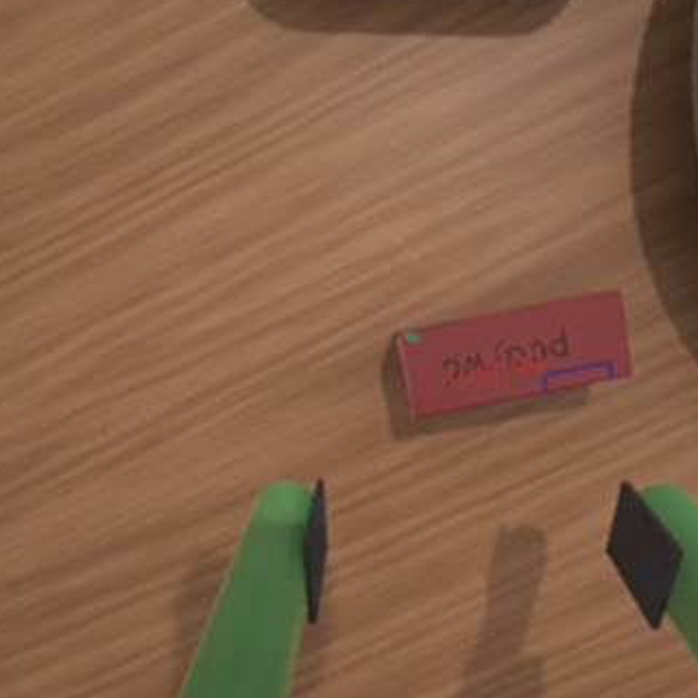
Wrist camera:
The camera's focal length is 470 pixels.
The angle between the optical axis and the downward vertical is 5°.
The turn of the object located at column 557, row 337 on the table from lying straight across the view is 11°.
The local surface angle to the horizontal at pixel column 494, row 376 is 0°.
